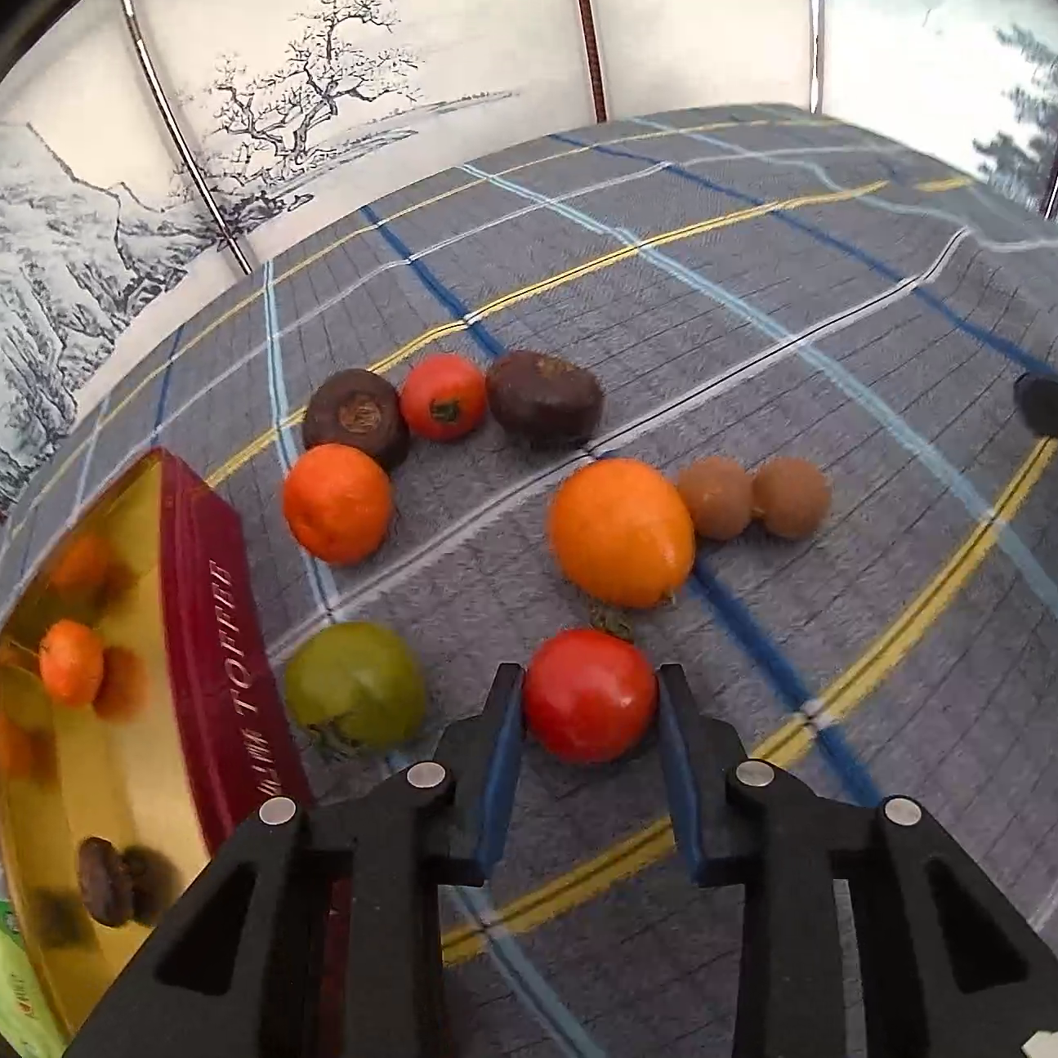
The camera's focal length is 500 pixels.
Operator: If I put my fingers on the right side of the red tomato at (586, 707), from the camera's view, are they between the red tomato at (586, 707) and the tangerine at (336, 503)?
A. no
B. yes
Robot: A.
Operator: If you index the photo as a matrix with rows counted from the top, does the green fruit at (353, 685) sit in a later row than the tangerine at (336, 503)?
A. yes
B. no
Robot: A.
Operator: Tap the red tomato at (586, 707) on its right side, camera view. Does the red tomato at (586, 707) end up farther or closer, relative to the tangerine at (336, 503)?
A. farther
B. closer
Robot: B.
